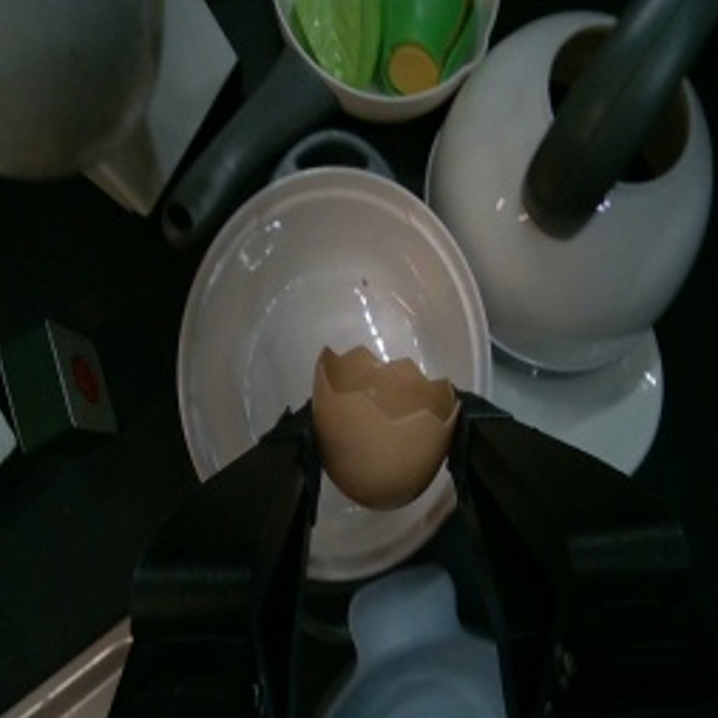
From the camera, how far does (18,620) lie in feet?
0.67

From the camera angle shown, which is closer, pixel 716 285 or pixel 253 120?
pixel 253 120

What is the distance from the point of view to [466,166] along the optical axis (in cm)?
19.2

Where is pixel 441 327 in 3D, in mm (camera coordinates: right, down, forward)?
(36, -10, 197)

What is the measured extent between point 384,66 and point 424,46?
0.070 feet

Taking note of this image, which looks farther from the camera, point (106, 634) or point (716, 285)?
point (716, 285)

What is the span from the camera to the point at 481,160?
0.19m

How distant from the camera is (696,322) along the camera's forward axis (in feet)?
0.82

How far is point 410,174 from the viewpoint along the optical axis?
24.6cm

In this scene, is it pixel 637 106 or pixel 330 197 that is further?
pixel 330 197

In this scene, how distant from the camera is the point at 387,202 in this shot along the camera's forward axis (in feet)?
0.62

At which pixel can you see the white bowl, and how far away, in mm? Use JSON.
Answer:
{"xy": [268, 310], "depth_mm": 214}

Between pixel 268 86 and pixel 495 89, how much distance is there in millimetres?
107

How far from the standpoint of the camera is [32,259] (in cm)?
23.2

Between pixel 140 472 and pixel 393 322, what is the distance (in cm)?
13.5

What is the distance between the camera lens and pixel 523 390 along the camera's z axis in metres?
0.22

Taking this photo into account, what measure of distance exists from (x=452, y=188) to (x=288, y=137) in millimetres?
83

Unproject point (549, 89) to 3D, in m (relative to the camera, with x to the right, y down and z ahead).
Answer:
(0.077, -0.082, 0.179)

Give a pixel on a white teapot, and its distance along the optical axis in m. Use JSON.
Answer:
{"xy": [580, 197], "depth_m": 0.148}
